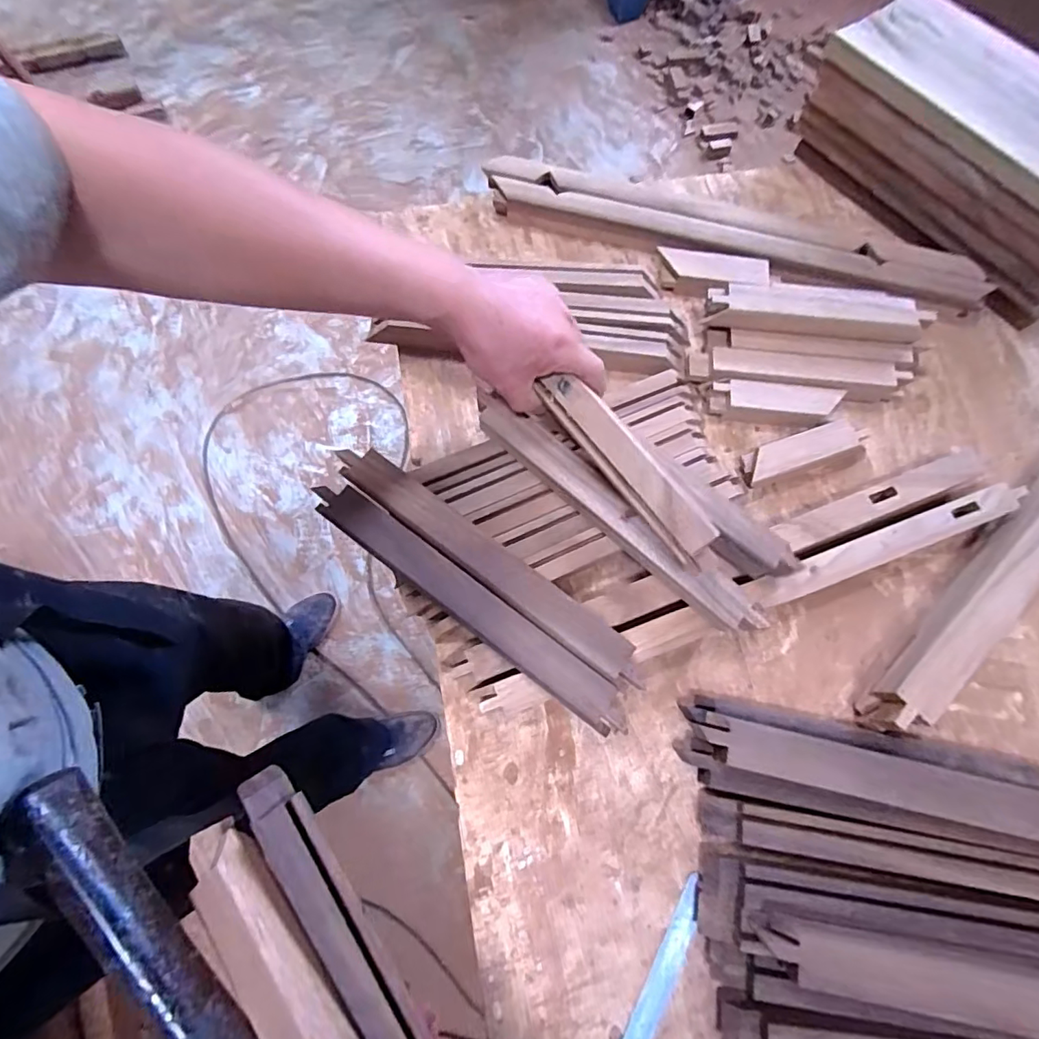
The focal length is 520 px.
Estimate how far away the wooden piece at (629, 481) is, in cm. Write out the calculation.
Edge pixels: (549, 375), (703, 552)
True span ≈ 18.2 cm
Span in the image = sqrt((703 - 549)^2 + (552 - 375)^2) = 235 px
Distance = focal length * true span / span in the image = 520 * 18.2 / 235 = 40.3 cm
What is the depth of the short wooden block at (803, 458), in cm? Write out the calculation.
Edge pixels: (743, 472), (862, 431)
True span ≈ 12.5 cm
Span in the image = sqrt((862 - 743)^2 + (472 - 431)^2) = 126 px
Distance = focal length * true span / span in the image = 520 * 12.5 / 126 = 51.6 cm
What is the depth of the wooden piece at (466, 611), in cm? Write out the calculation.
Edge pixels: (319, 488), (623, 722)
True span ≈ 31.6 cm
Span in the image = sqrt((623 - 319)^2 + (722 - 488)^2) = 384 px
Distance = focal length * true span / span in the image = 520 * 31.6 / 384 = 42.8 cm
